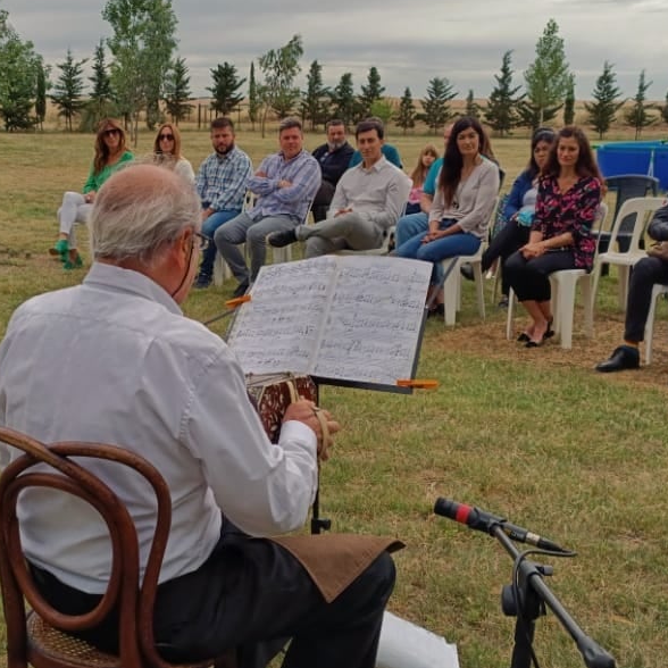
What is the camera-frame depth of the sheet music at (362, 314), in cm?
261.3
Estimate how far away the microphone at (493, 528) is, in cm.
172.1
